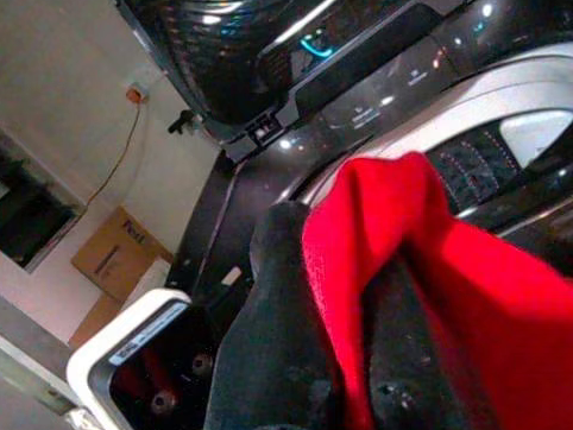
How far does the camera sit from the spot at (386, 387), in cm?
5.7 centimeters.
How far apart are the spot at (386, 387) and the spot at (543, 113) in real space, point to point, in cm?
58.6 centimeters.
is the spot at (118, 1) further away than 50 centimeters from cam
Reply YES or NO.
YES.
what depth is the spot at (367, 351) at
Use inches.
2.4 inches.
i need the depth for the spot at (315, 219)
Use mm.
73 millimeters.
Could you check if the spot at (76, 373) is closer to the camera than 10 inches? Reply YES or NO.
YES.
